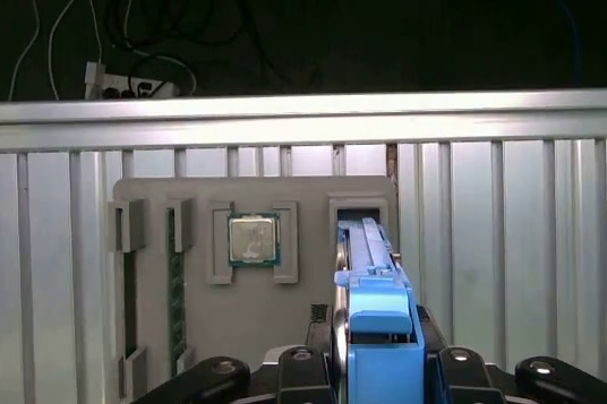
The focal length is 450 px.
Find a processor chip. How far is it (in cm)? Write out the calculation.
Pixel: (251, 232)
Edges: (253, 214), (253, 265)
Apparent size = 265 - 214 = 51 px
Real size ≈ 3.6 cm
Depth = focal length × real size / apparent size = 450 × 3.6 / 51 = 31.8 cm
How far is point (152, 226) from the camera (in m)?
0.325
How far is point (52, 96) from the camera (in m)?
1.169
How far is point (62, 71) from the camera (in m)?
1.170
